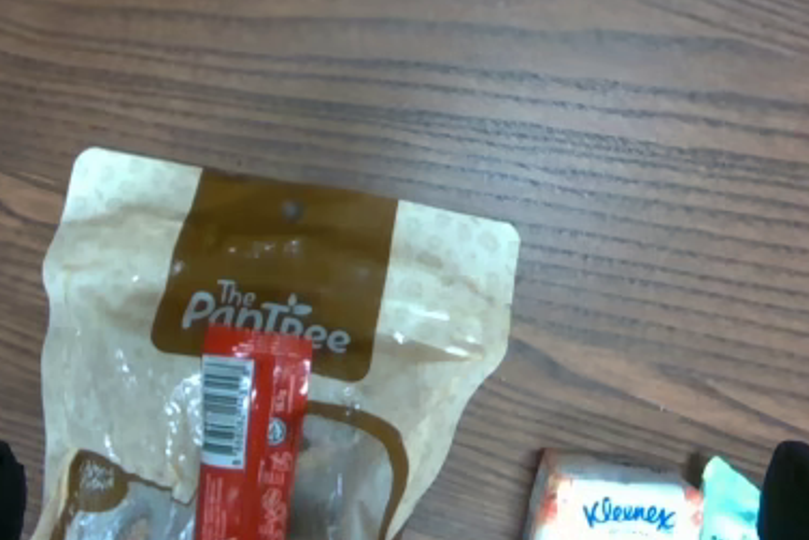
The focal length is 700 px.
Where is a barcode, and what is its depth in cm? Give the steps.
Pixel: (224, 371)
Edge pixels: (228, 358), (228, 467)
Size in the image = 467 − 358 = 109 px
Real size ≈ 3.3 cm
Depth = focal length × real size ÷ size in the image = 700 × 3.3 ÷ 109 = 21.2 cm
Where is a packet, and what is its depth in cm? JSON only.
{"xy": [612, 530], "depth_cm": 22.3}
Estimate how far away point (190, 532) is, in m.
0.22
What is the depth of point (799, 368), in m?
0.25
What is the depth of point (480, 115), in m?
0.25
